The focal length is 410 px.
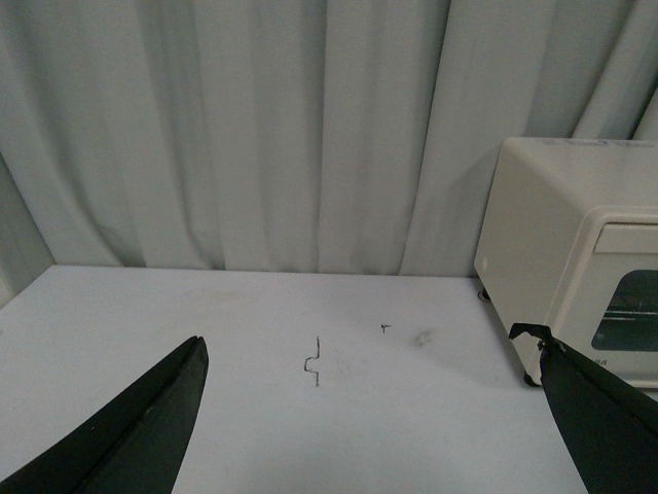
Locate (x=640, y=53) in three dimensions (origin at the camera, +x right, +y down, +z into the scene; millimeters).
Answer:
(326, -209, 427)

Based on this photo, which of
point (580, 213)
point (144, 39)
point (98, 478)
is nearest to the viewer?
point (98, 478)

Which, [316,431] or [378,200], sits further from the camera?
[378,200]

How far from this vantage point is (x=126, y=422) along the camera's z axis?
0.07 meters

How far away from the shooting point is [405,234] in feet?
1.82

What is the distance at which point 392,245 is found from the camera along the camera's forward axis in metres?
0.57

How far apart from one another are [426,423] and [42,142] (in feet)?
1.75

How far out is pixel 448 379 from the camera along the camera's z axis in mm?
429

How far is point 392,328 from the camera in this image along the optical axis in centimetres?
49.2

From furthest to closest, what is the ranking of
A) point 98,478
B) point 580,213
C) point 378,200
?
point 378,200, point 580,213, point 98,478

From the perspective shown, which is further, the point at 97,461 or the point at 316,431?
the point at 316,431

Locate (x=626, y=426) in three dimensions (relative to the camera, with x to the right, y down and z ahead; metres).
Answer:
(0.054, 0.032, 0.074)

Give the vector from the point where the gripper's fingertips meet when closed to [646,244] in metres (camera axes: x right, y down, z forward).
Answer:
(0.236, -0.028, 0.212)

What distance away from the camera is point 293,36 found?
1.403 ft

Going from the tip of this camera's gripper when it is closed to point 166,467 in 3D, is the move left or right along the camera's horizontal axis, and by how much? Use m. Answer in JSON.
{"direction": "left", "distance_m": 0.041}

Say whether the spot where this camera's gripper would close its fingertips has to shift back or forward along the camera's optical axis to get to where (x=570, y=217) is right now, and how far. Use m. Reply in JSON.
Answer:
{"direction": "forward", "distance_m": 0.236}

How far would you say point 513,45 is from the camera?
42.2 centimetres

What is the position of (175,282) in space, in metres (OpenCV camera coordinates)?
(-0.210, 0.040, 0.561)

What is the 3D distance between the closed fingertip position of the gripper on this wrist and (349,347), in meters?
0.38

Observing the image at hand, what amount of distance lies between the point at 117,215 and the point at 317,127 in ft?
1.00

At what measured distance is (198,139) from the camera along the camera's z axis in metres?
0.50

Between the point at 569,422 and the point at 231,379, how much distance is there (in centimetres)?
38.1

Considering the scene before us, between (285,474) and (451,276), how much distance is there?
1.181 ft

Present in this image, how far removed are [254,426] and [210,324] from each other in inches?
6.18

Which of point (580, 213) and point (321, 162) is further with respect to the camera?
point (321, 162)

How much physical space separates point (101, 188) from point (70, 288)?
140mm

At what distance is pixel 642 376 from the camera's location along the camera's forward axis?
1.295 ft
